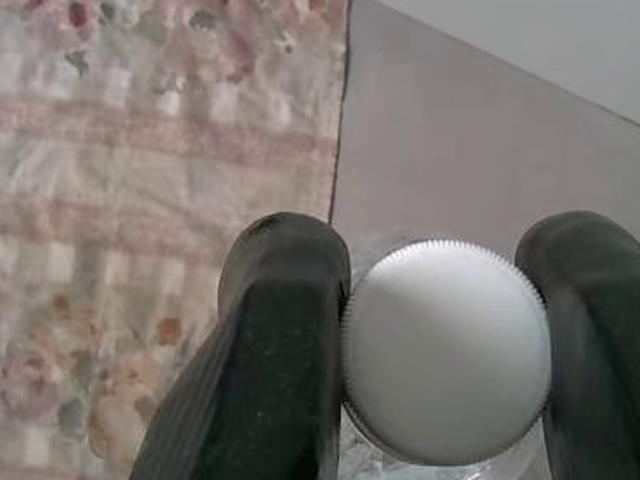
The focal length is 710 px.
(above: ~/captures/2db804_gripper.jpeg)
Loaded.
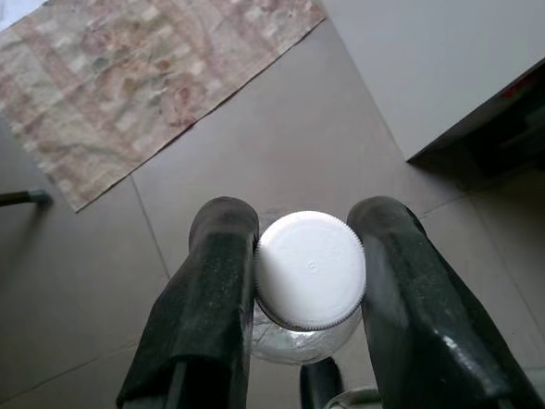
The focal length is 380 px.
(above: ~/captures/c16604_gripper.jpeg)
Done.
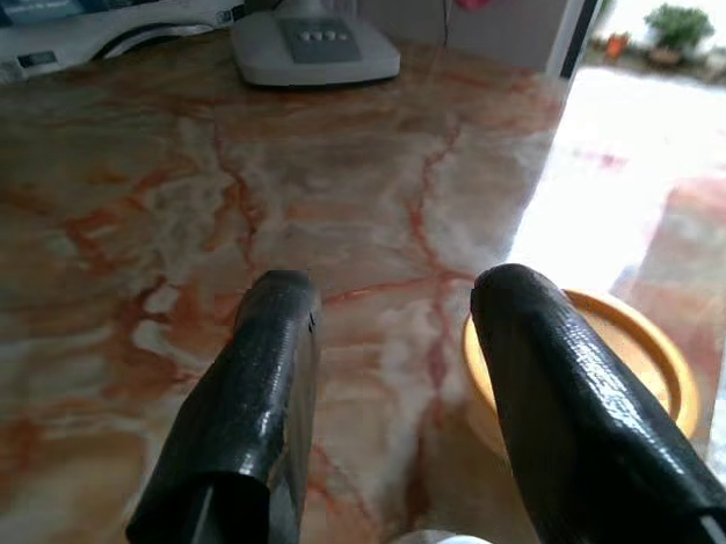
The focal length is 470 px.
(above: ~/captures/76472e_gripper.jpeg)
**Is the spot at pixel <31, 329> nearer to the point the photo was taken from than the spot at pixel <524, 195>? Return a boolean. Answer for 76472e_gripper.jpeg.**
True

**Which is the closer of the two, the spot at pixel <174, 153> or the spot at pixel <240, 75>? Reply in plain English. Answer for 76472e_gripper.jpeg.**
The spot at pixel <174, 153>, it seems.

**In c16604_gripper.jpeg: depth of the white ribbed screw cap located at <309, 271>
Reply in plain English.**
Around 3.3 inches.

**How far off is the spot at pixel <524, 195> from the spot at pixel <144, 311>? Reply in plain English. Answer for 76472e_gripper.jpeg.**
The distance is about 14.8 inches.

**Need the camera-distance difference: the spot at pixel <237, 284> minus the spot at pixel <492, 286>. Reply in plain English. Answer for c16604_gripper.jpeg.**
-25.3 inches.

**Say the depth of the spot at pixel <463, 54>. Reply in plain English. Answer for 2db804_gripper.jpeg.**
The camera is 25.3 inches from the spot at pixel <463, 54>.

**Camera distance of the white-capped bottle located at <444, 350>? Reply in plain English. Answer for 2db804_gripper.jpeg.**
Looks like 3.2 inches.

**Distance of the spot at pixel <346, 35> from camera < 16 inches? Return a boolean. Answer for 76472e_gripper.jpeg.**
False

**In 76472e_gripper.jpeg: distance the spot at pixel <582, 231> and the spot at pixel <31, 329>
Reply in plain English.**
Roughly 18.4 inches in a straight line.

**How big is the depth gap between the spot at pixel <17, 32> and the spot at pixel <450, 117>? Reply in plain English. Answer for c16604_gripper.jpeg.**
Approximately 8.4 inches.

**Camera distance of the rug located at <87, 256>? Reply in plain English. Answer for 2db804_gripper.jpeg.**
It's about 27.0 inches away.

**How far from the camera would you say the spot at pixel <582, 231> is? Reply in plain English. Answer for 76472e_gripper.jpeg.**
17.6 inches from the camera.

